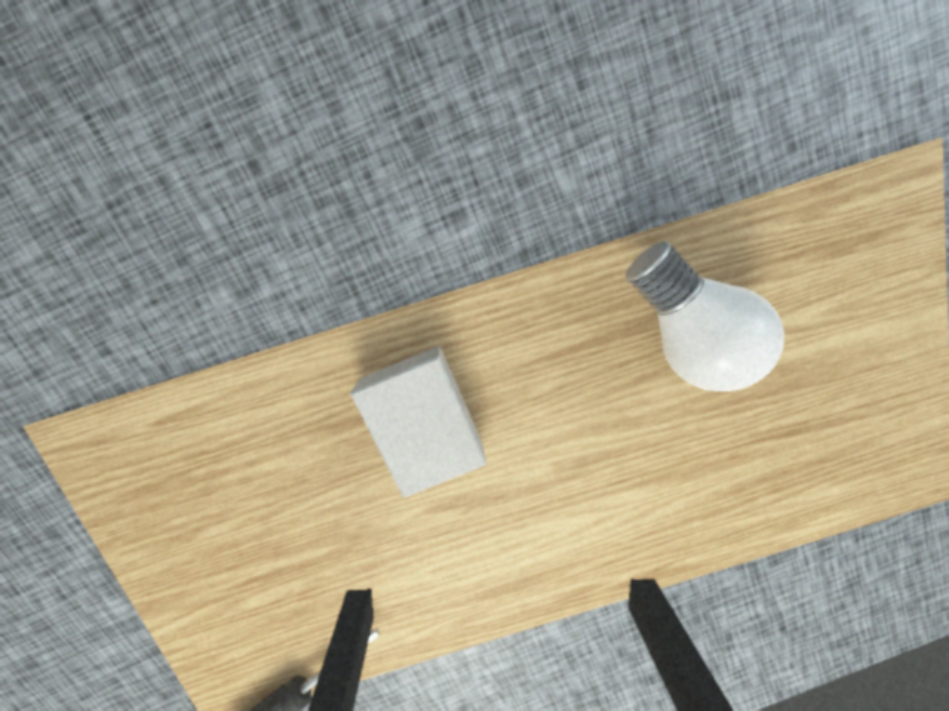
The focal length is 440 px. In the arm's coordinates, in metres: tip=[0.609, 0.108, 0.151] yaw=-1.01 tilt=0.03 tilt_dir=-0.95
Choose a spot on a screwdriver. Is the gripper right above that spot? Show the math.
Screwdriver: at (294, 692)
Spot straight below the gripper: (470, 406)
Gap right in the picture ≈ -0.112 m
Gap up in the picture ≈ -0.181 m
Picture right, in the arm's axes = (cos(yaw), sin(yaw)) = (cos(-1.01), sin(-1.01)) = (0.532, -0.847)
Picture up, in the arm's axes = (-sin(yaw), cos(yaw)) = (0.847, 0.532)
Move = gap right × picture right + gap up × picture up = -0.112 × (0.532, -0.847) + (-0.181) × (0.847, 0.532) = (-0.213, -0.001) m
Target = tip + move = (0.609, 0.108) + (-0.213, -0.001) = (0.396, 0.107) m
Distance to move = √((-0.213)² + (-0.001)²) = 0.213 m
Lined up (within 0.02 m)? 0.213 ≥ 0.02, so no
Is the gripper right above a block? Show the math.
Block: at (420, 421)
Spot straight below the gripper: (470, 406)
Gap right in the picture ≈ -0.027 m
Gap up in the picture ≈ 0.003 m
Picture right, in the arm's axes = (cos(yaw), sin(yaw)) = (cos(-1.01), sin(-1.01)) = (0.532, -0.847)
Picture up, in the arm's axes = (-sin(yaw), cos(yaw)) = (0.847, 0.532)
Move = gap right × picture right + gap up × picture up = -0.027 × (0.532, -0.847) + 0.003 × (0.847, 0.532) = (-0.012, 0.024) m
Target = tip + move = (0.609, 0.108) + (-0.012, 0.024) = (0.597, 0.132) m
Distance to move = √((-0.012)² + 0.024²) = 0.027 m
Lined up (within 0.02 m)? 0.027 ≥ 0.02, so no
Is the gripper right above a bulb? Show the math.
Bulb: at (708, 322)
Spot straight below the gripper: (470, 406)
Gap right in the picture ≈ 0.108 m
Gap up in the picture ≈ 0.055 m
Picture right, in the arm's axes = (cos(yaw), sin(yaw)) = (cos(-1.01), sin(-1.01)) = (0.532, -0.847)
Picture up, in the arm's axes = (-sin(yaw), cos(yaw)) = (0.847, 0.532)
Move = gap right × picture right + gap up × picture up = 0.108 × (0.532, -0.847) + 0.055 × (0.847, 0.532) = (0.104, -0.062) m
Target = tip + move = (0.609, 0.108) + (0.104, -0.062) = (0.713, 0.046) m
Distance to move = √(0.104² + (-0.062)²) = 0.121 m
Lined up (within 0.02 m)? 0.121 ≥ 0.02, so no
